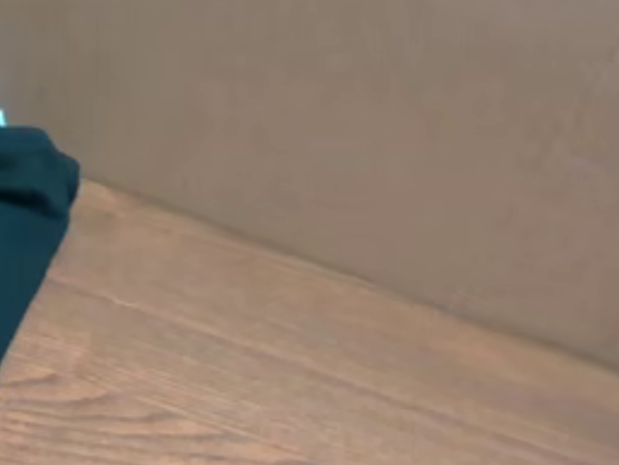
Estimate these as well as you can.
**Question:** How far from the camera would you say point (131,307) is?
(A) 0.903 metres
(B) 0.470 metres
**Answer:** (B)

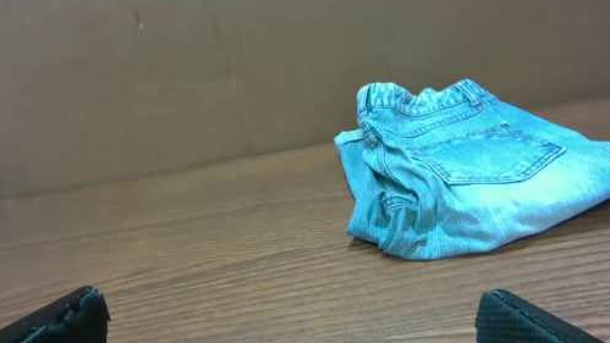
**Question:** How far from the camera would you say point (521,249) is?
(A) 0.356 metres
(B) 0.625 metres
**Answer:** (A)

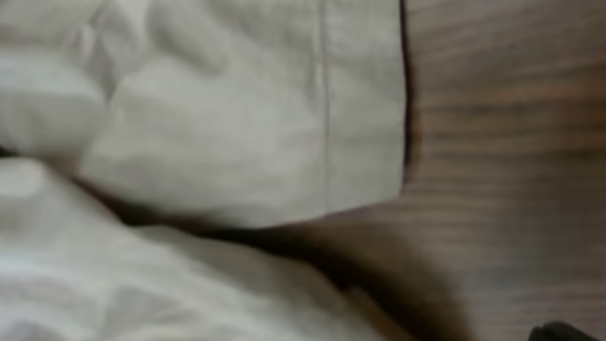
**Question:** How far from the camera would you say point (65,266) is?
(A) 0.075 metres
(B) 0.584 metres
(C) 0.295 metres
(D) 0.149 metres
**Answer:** (C)

